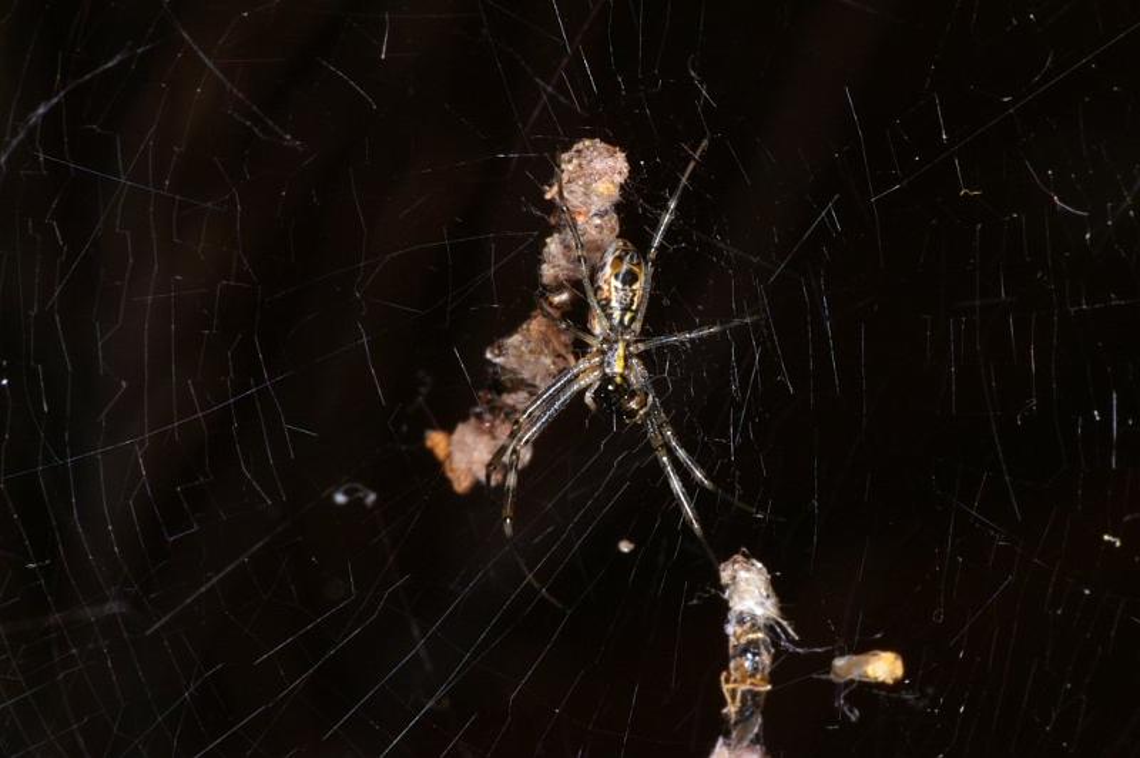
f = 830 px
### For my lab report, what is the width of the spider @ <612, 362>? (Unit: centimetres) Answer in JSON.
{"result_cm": 0.8}

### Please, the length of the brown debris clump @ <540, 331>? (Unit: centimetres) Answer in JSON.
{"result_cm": 1.5}

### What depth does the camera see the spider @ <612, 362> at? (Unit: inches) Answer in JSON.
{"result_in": 1.2}

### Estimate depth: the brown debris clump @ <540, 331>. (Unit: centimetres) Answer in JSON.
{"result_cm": 3.2}

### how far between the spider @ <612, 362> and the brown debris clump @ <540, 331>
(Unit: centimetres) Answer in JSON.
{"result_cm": 0.3}

